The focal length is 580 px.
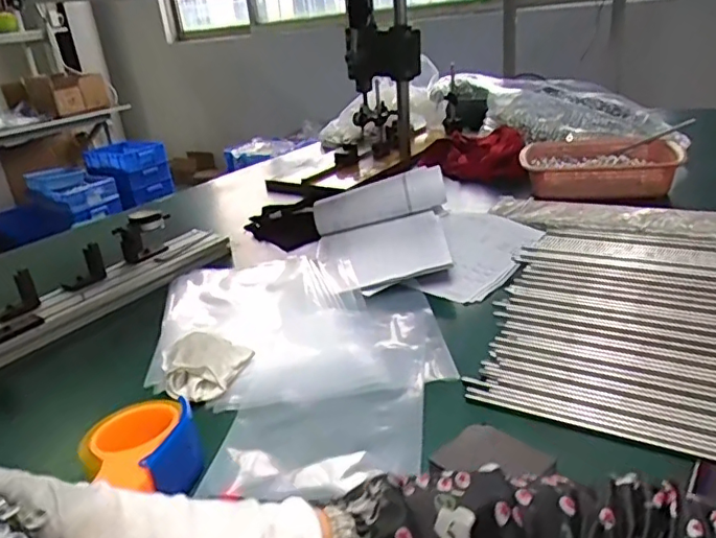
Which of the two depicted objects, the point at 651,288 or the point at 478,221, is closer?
the point at 651,288

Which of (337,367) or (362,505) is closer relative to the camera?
(362,505)

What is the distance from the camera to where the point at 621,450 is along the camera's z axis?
0.533 meters

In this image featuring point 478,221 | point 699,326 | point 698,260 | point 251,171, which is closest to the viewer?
point 699,326

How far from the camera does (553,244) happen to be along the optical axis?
75.8cm

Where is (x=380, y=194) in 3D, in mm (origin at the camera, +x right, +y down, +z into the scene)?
(39, -127, 997)

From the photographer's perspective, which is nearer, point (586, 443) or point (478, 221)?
point (586, 443)

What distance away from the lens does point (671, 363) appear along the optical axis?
57.7cm

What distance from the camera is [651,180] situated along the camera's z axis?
1034mm

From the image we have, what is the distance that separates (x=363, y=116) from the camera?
1395mm

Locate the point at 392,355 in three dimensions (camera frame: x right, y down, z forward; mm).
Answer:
(40, 101, 678)

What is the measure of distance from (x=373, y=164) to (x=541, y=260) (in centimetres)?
80.7

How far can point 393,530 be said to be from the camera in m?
0.227

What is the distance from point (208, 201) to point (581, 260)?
0.934 metres

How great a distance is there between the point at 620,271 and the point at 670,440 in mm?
221

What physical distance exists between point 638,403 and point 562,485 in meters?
0.334

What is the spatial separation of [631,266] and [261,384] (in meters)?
0.447

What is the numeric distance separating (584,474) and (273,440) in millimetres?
305

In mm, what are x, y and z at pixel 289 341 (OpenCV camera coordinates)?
(-86, 89, 725)

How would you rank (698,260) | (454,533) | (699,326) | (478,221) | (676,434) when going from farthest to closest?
1. (478,221)
2. (698,260)
3. (699,326)
4. (676,434)
5. (454,533)

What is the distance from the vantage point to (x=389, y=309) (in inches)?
30.82

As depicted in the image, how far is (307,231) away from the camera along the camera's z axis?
1120mm

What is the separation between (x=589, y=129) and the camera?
1.243 meters
